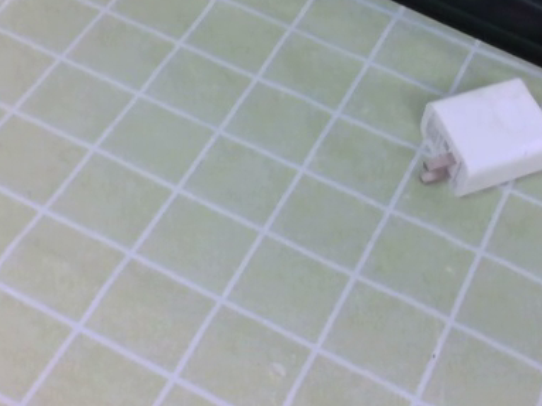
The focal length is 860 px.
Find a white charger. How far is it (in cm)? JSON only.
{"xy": [491, 136], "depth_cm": 43.6}
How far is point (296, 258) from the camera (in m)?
0.417
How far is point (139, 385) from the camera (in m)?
0.375
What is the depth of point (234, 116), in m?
0.461
